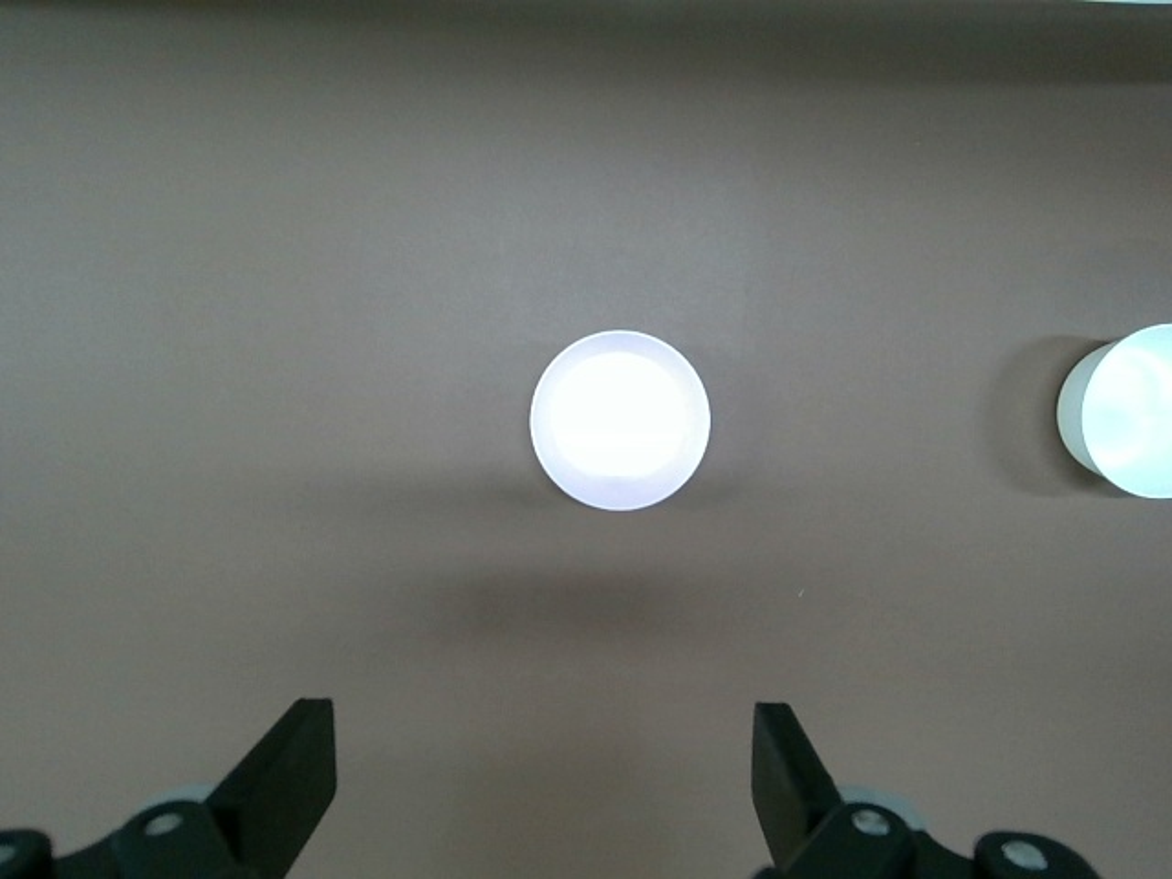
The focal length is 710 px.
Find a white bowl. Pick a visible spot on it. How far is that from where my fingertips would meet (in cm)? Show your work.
Where the fingertips would meet: pixel (547, 715), depth ≈ 16.4 cm
White bowl: pixel (1127, 411), depth ≈ 49.6 cm
Forward = object depth - fingertip depth = 49.6 - 16.4 = 33.2 cm
Right of the fingertips ≈ 38.8 cm
Down from the fingertips ≈ -8.8 cm
Distance = √(forward² + right² + down²) = √(33.2² + 38.8² + (-8.8)²) = 51.8 cm
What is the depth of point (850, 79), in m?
0.497
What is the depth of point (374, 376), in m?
0.511
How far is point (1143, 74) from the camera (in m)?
0.499
